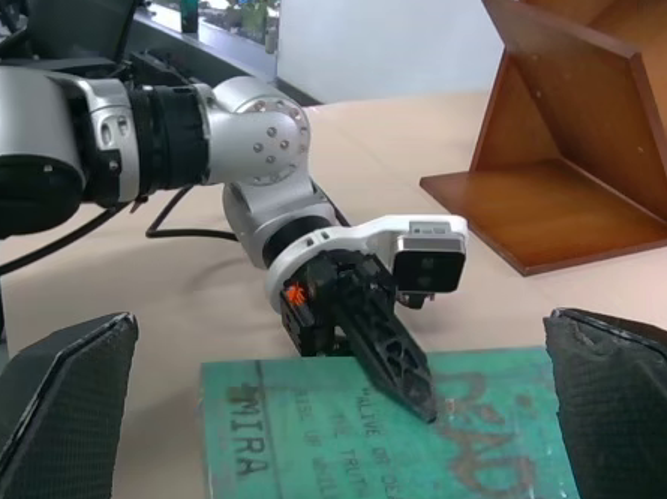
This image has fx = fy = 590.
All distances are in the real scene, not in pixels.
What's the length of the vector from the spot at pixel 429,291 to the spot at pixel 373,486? 143 millimeters
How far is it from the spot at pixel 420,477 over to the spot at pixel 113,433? 195 millimeters
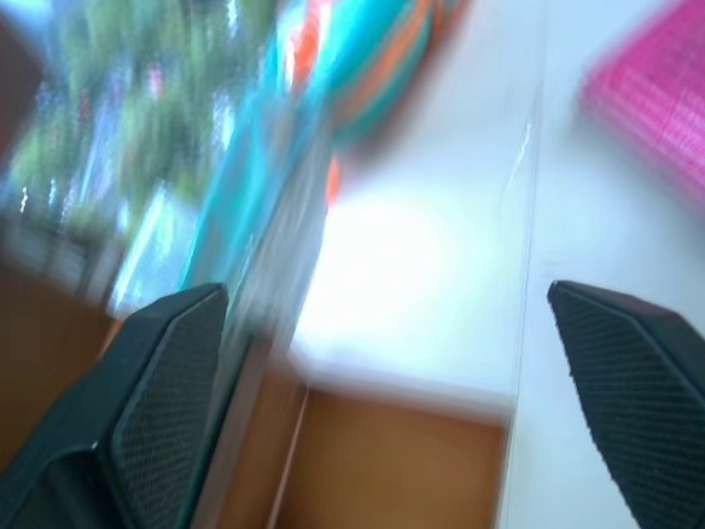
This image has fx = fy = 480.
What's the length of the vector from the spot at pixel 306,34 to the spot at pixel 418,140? 164 millimeters
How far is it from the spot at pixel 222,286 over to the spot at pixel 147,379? 37 millimeters
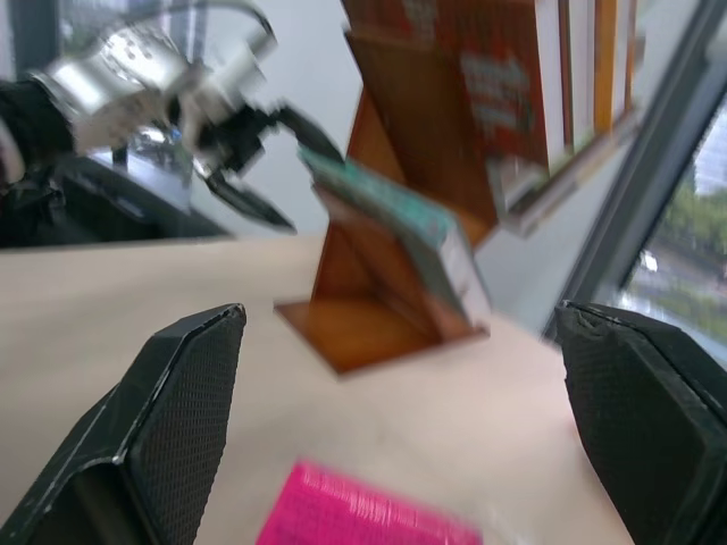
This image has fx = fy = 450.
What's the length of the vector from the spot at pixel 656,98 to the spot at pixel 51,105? 857 millimeters
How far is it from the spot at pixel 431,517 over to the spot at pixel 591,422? 282 millimeters
